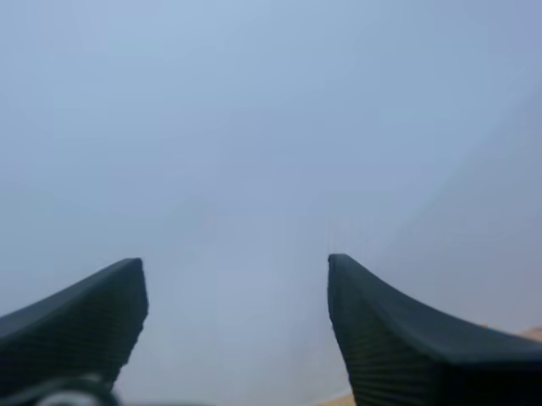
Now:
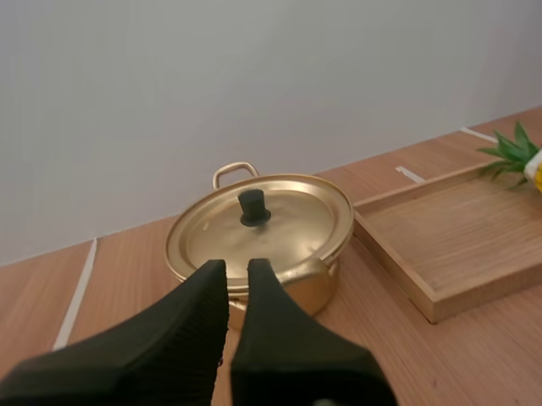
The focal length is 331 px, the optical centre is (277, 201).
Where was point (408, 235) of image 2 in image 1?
out of view
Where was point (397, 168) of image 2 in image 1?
out of view
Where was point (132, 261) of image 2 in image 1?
out of view
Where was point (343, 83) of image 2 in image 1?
[473, 274]
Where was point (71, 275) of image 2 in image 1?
out of view
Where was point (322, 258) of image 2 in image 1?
out of view
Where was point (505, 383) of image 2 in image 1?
out of view
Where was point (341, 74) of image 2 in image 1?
[473, 267]
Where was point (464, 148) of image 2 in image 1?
out of view
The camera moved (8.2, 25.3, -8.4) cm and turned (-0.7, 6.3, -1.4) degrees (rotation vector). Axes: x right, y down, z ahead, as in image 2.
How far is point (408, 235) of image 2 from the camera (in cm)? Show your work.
Match in image 1: out of view, so can't triangulate
Depth ≈ 34.2 cm
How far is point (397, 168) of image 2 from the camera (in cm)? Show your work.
Match in image 1: out of view, so can't triangulate
Depth ≈ 49.1 cm
